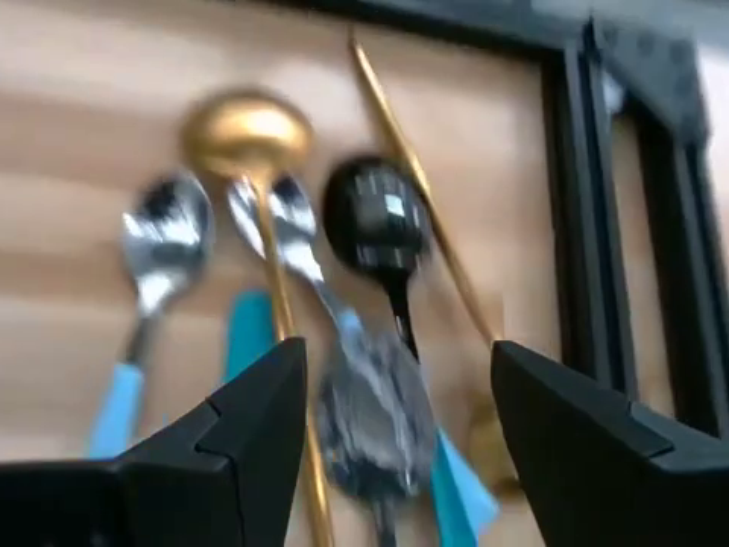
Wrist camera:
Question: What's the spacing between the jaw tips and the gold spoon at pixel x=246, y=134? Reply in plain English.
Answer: Measured at the fingertips, my distance to the gold spoon at pixel x=246, y=134 is 12.9cm.

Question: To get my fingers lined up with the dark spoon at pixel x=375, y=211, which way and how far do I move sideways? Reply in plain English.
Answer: The off-center distance of the dark spoon at pixel x=375, y=211 from the gripper centerline is 0.7cm to the left.

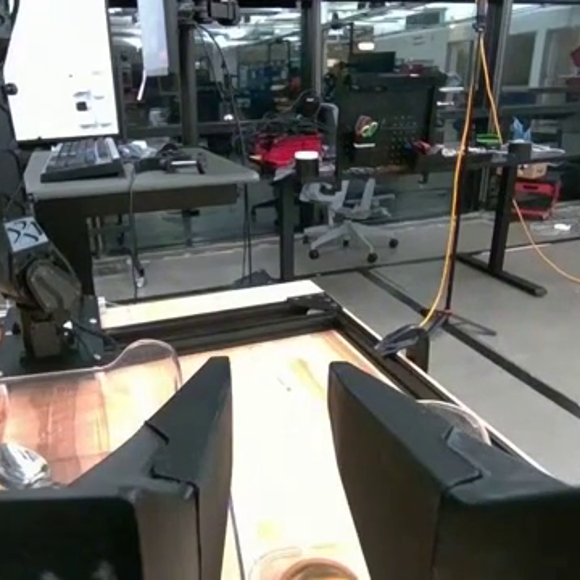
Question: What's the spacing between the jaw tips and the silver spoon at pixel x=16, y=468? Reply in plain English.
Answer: Measured at the fingertips, my distance to the silver spoon at pixel x=16, y=468 is 41.3cm.

